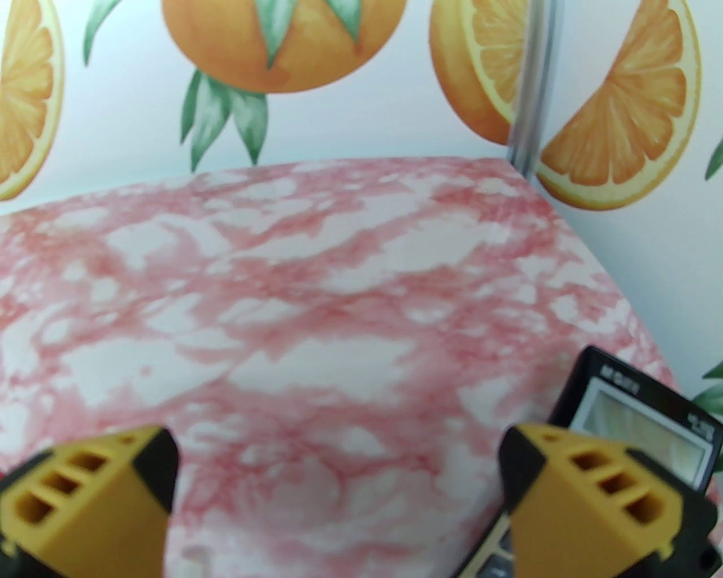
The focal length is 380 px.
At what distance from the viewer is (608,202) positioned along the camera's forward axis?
1.037 ft

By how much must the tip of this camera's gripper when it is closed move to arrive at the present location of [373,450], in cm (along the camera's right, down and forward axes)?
(1.5, 4.4, 9.1)

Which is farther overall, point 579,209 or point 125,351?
point 579,209

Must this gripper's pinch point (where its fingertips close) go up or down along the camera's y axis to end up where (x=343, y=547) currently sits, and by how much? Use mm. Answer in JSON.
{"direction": "down", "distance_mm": 81}

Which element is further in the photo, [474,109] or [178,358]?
[474,109]

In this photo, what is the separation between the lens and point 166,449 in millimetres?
87

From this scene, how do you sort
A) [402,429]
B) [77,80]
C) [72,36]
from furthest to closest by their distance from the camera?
[77,80] > [72,36] > [402,429]

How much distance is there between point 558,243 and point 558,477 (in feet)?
1.00

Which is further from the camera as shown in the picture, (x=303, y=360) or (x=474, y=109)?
(x=474, y=109)

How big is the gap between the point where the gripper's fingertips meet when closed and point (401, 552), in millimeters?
100

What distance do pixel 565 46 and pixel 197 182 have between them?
468mm

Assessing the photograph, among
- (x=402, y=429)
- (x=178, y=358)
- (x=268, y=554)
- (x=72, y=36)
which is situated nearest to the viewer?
(x=268, y=554)

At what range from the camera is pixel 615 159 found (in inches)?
11.51

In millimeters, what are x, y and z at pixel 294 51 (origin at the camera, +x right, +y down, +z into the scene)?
(-49, -238, 353)

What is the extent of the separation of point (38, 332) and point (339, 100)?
388 mm

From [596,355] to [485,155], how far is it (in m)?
0.36

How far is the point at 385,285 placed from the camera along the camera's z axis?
0.892 ft

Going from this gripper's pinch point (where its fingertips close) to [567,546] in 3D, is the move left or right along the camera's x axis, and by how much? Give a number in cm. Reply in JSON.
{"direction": "right", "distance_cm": 4.7}

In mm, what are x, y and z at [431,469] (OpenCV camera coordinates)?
(48, 102, 171)

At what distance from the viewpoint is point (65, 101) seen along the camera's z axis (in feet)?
1.08

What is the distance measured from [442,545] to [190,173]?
17.88 inches

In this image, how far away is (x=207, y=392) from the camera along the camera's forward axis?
20.5 cm

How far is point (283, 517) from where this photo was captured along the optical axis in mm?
152

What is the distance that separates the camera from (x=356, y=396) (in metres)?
0.21

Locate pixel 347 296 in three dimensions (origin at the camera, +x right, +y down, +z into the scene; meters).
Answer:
(0.005, 0.016, 0.264)

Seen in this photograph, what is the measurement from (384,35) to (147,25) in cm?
26.7

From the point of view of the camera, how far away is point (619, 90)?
0.847 ft
